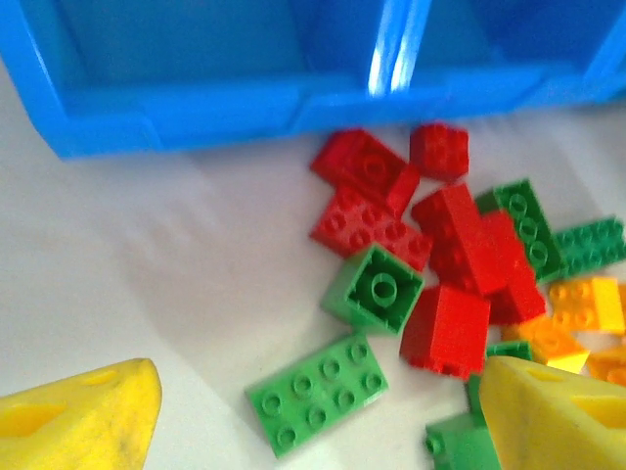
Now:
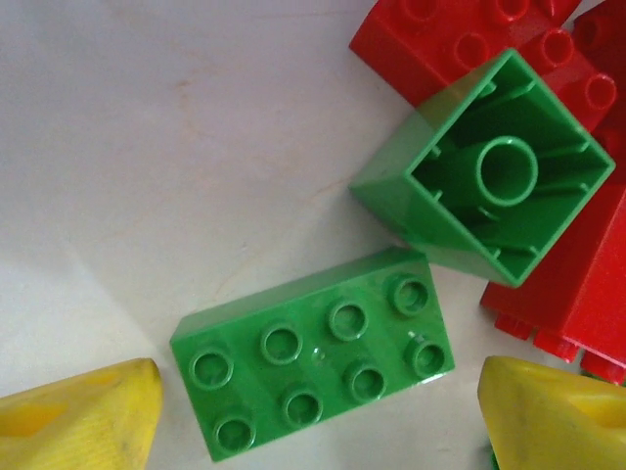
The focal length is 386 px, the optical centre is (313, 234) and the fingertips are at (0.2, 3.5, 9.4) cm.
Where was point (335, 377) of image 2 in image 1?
[331, 400]
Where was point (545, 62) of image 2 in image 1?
[395, 235]
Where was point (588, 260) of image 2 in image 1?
[434, 319]
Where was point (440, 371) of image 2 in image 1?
[380, 387]
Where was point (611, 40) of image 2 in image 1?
[425, 218]
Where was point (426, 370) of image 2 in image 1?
[373, 388]
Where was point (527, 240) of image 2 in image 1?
[400, 315]
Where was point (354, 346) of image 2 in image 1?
[337, 381]
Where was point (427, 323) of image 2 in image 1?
[370, 365]
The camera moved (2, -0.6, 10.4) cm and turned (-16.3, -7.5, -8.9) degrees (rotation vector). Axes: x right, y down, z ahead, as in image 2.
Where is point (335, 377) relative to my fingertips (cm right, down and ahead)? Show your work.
In image 1: (331, 400)
Lens distortion: small
Corrected for the turn = (331, 400) rotated by (16.3, 7.5, 8.9) degrees = (363, 287)
Shift in y = 287 - 377 = -90 px
Pixels from centre = 287 - 234 = 53 px
Depth = (focal length · move down - pixels from centre · move ahead) / shift = (386 · (-0.6) - 53 · 10.4) / (-90) = (-231.6 - 551.2) / (-90) = -782.8 / (-90) = 8.7 cm
Right of the camera = (x - centre x) · depth / focal length = (335 - 313) · 8.7 / 386 = 0.5 cm
Down from the camera = (y - centre y) · depth / focal length = (377 - 234) · 8.7 / 386 = 3.2 cm
Offset = (right, down, depth) - fingertips = (0.5, 3.2, 8.7) - (0.2, 3.5, 9.4) = (0.3, -0.3, -0.7) cm
Between the fingers? yes
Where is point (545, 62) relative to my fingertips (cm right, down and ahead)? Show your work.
In image 1: (395, 235)
Lens distortion: small
Corrected for the turn = (395, 235) rotated by (16.3, 7.5, 8.9) degrees = (462, 139)
Shift in x = 462 - 545 = -83 px
Pixels from centre = 462 - 313 = 149 px
Depth = (focal length · move right - pixels from centre · move ahead) / shift = (386 · 2 - 149 · 10.4) / (-83) = (772 - 1549.6) / (-83) = -777.6 / (-83) = 9.4 cm
Right of the camera = (x - centre x) · depth / focal length = (545 - 313) · 9.4 / 386 = 5.6 cm
Down from the camera = (y - centre y) · depth / focal length = (62 - 234) · 9.4 / 386 = -4.2 cm
Offset = (right, down, depth) - fingertips = (5.6, -4.2, 9.4) - (0.2, 3.5, 9.4) = (5.4, -7.7, 0.0) cm
Between the fingers? no
